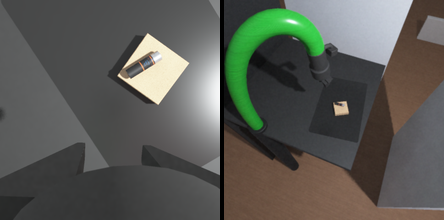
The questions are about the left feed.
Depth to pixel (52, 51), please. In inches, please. 13.7 in
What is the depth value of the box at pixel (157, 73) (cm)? 33.1 cm
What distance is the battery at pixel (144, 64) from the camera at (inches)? 12.4 in
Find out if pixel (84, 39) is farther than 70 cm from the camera No
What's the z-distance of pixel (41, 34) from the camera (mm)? 347 mm
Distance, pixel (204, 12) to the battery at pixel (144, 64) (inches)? 4.8 in
